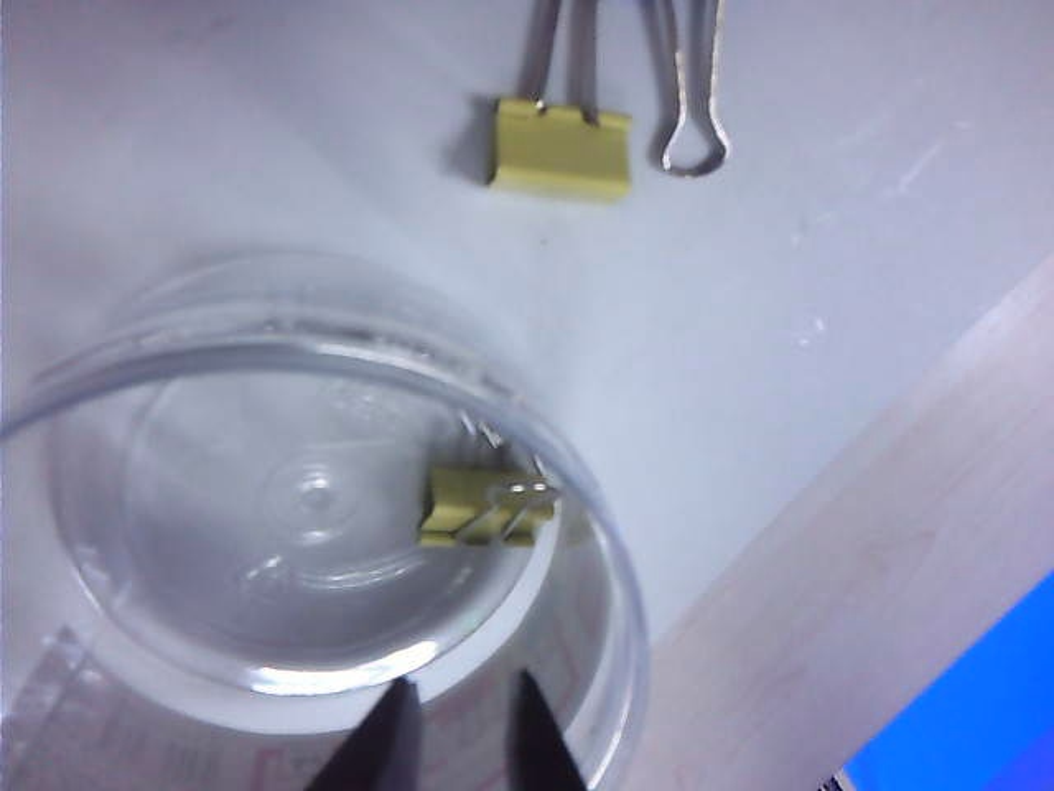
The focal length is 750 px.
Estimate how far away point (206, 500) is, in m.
0.15
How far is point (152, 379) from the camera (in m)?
0.13
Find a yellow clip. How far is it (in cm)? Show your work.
Position in the image: (481, 506)
Endpoints: (431, 506), (553, 512)
Span in pixels = √((553 − 431)² + (512 − 506)²) = 122 px
Real span ≈ 2.6 cm
Depth = focal length × real span ÷ span in pixels = 750 × 2.6 ÷ 122 = 16.0 cm
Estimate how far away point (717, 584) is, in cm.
25.4
